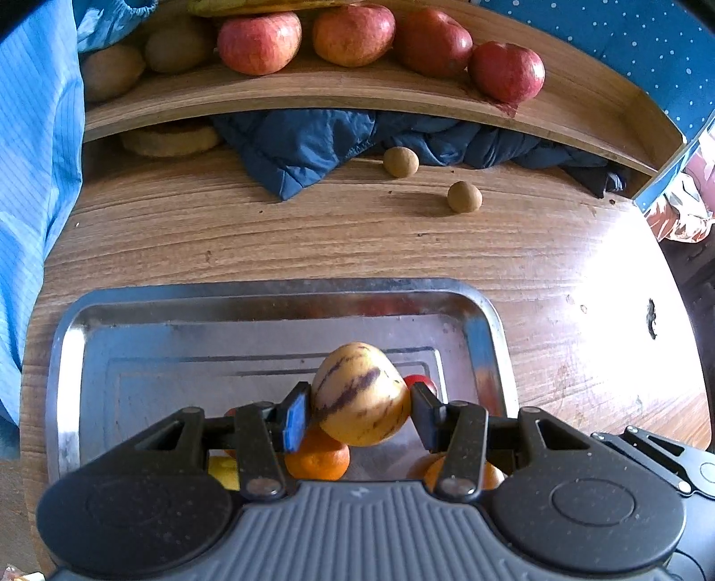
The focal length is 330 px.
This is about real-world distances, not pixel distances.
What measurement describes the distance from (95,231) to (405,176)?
10.43 inches

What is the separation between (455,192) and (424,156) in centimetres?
5.2

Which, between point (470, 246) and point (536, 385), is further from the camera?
point (470, 246)

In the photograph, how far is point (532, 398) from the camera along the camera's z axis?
20.5 centimetres

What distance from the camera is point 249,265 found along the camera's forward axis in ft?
0.697

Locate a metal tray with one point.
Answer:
(277,290)

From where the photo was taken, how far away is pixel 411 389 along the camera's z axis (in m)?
0.136

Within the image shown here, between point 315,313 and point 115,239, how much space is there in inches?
6.84

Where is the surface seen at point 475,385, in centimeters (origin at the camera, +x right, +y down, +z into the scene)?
(7.5, 4.9, 20.3)

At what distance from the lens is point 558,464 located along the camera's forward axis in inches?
2.38

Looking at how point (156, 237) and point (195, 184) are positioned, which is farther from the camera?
point (195, 184)

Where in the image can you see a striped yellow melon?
[359,393]

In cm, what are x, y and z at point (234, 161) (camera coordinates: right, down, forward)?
(-10.6, -12.5, 24.6)

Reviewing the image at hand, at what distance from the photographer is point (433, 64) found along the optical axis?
21.2 cm

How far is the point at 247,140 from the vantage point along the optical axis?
8.98 inches

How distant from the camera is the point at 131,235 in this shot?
206 mm

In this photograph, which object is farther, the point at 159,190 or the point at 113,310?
the point at 159,190

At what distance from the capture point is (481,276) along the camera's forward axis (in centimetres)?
23.7

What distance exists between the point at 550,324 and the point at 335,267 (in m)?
0.172
